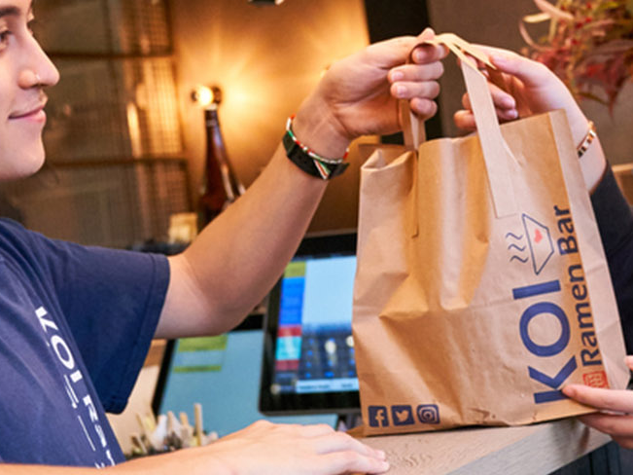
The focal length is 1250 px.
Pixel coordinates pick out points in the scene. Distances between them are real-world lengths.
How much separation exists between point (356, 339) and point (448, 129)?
221cm

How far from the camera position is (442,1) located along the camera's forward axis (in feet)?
9.81

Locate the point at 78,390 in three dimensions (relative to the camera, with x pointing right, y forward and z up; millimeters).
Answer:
(-177, 974, -115)

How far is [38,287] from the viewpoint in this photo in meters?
1.06

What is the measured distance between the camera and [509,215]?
0.94 meters

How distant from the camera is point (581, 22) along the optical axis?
1790 mm

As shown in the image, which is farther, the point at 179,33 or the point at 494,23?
the point at 179,33

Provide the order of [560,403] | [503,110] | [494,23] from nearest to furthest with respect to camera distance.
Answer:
1. [560,403]
2. [503,110]
3. [494,23]

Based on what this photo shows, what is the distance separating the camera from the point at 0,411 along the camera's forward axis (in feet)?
2.77

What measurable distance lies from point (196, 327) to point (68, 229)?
392cm

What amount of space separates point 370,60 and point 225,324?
31 centimetres

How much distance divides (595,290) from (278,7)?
3.58 meters

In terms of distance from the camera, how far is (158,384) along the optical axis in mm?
2134

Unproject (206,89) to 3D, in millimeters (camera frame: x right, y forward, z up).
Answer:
(-396, 4687, 546)

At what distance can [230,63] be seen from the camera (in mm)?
4698

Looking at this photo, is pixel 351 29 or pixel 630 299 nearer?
pixel 630 299

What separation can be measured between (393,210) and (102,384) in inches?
13.1

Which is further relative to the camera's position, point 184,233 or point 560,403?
point 184,233

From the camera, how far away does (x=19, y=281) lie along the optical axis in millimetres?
1019

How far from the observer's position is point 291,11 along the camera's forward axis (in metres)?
4.33

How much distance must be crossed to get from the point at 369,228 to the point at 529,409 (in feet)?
0.64

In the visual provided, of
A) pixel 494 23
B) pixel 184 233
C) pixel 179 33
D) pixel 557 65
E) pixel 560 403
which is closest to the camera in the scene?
pixel 560 403

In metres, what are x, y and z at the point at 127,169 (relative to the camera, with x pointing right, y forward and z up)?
(-0.74, 5.10, 0.27)
